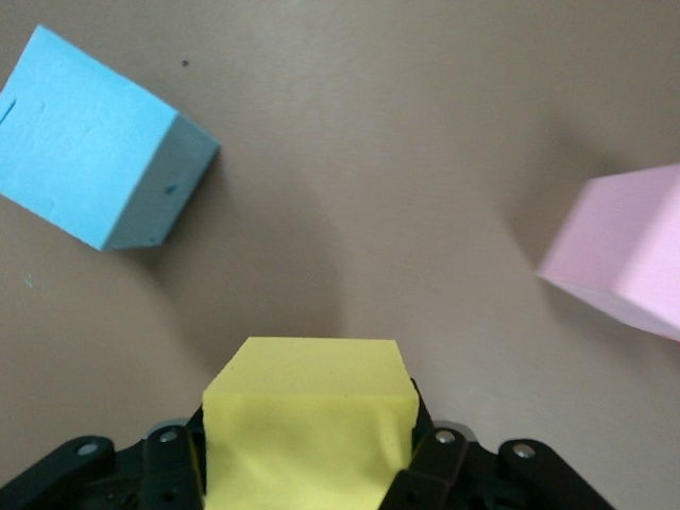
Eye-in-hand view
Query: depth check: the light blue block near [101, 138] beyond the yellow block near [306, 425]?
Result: yep
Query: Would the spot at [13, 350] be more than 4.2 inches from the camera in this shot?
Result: yep
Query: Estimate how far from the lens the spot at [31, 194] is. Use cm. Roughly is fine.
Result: The spot at [31, 194] is at a depth of 15 centimeters.
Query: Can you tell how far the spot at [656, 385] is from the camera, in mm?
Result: The camera sees the spot at [656, 385] at a depth of 232 millimeters.
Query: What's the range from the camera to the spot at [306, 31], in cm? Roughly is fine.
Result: The z-distance from the camera to the spot at [306, 31] is 21 centimeters.
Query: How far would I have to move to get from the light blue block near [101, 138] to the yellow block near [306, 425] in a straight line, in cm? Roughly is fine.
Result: The direct distance between the light blue block near [101, 138] and the yellow block near [306, 425] works out to 12 centimeters.
